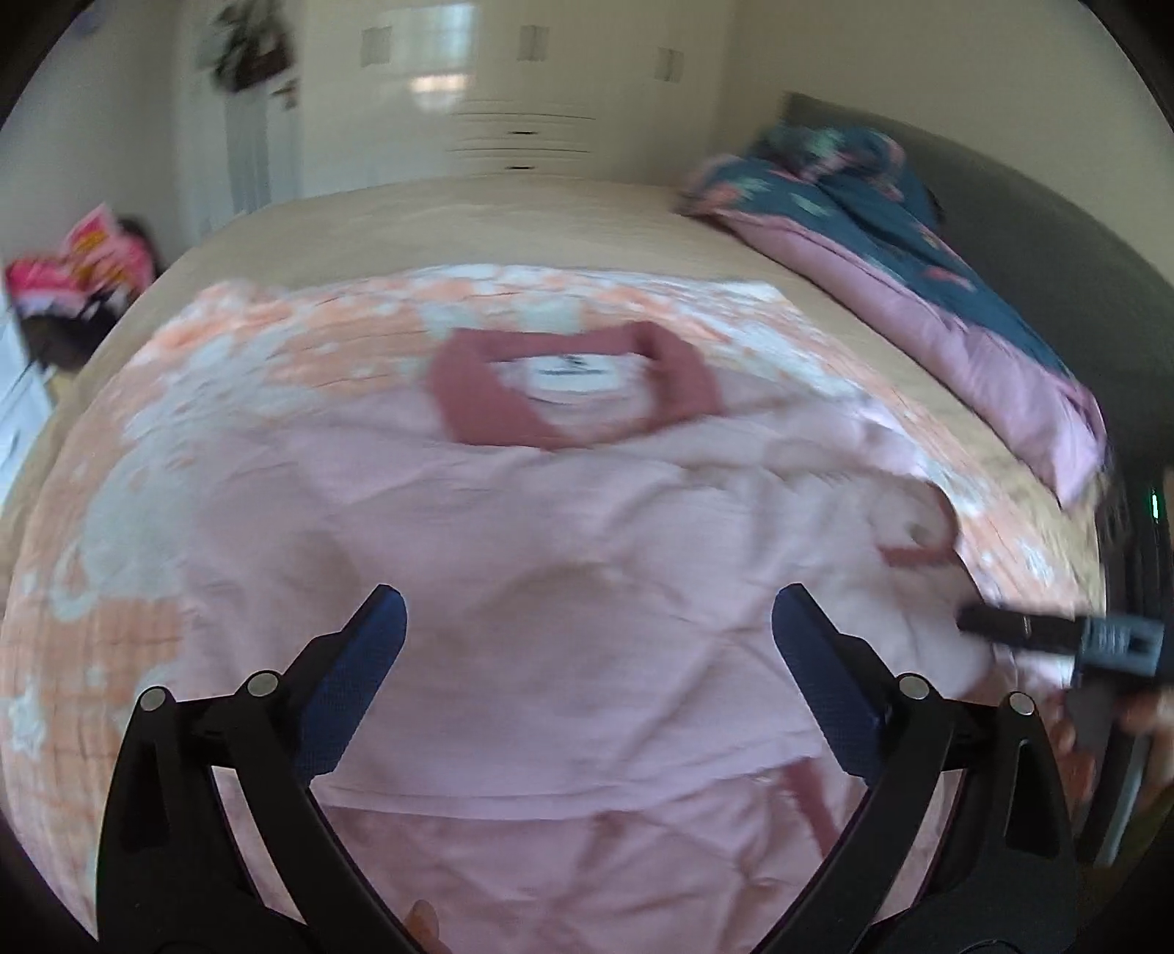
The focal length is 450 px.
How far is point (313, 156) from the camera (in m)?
1.559
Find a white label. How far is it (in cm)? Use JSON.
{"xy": [556, 372], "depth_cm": 36.7}
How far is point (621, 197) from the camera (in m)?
1.201
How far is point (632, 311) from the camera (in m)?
0.527
